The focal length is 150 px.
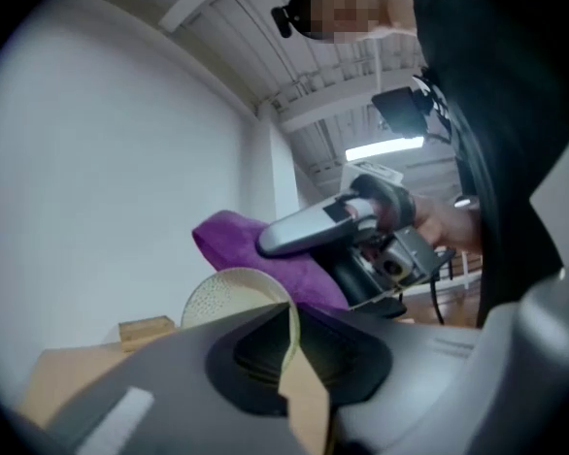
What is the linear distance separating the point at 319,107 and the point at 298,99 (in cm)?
32.9

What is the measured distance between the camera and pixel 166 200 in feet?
1.960

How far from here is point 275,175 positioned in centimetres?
114.5

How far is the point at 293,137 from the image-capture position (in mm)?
1965

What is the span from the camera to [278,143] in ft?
4.314

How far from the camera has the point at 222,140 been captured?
984 millimetres

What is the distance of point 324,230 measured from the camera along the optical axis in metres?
0.098

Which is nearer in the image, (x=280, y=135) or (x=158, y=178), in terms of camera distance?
(x=158, y=178)

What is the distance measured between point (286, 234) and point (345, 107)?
6.020 feet

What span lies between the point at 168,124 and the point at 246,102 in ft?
2.905

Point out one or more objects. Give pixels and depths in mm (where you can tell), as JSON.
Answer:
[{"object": "cream speckled mug", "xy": [222, 299], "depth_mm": 120}, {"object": "cloth", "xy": [250, 243]}]

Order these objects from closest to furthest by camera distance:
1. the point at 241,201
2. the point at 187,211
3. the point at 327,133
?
1. the point at 187,211
2. the point at 241,201
3. the point at 327,133

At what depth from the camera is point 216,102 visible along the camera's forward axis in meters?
0.928

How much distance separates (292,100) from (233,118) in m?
0.772

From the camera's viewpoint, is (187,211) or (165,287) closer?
(165,287)

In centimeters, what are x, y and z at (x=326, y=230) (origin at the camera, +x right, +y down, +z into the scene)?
(2.9, 0.2, 9.8)

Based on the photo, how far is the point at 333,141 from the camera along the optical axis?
6.832 feet

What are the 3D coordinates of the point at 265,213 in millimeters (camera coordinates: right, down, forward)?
(-144, -105, 1108)
